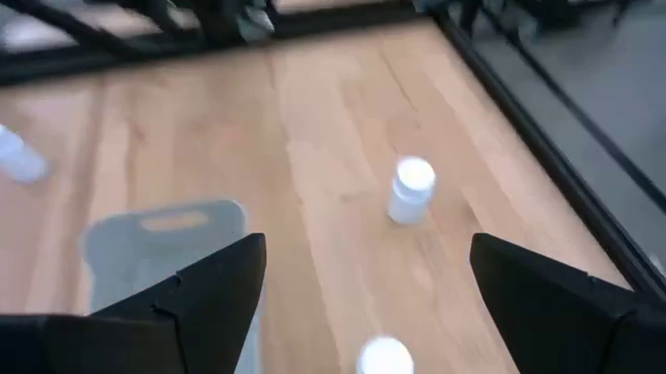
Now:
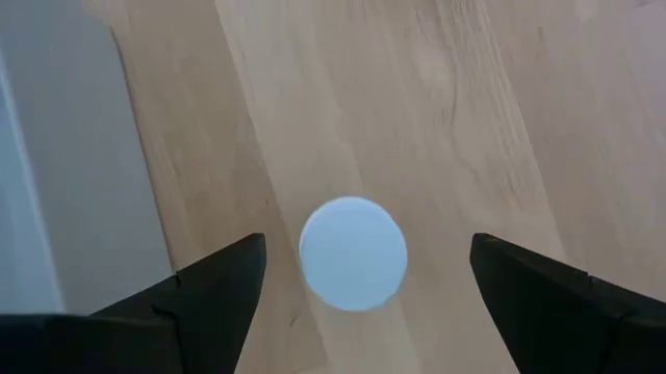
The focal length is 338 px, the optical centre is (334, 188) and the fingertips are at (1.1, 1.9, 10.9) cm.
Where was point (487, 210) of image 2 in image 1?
[465, 364]
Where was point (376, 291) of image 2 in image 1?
out of view
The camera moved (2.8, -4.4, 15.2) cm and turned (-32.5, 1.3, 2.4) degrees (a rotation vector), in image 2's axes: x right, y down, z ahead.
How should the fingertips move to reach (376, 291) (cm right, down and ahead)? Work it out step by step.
In image 1: out of view, so can't triangulate
Depth ~ 11.2 cm
Right of the camera = (x - centre x) * depth / focal length = (376 - 334) * 11.2 / 338 = 1.4 cm
Down from the camera = (y - centre y) * depth / focal length = (291 - 188) * 11.2 / 338 = 3.4 cm
From the fingertips = (right, down, depth) - fingertips = (1.4, 3.4, 11.2) - (1.1, 1.9, 10.9) = (0.3, 1.5, 0.3) cm
Between the fingers? maybe
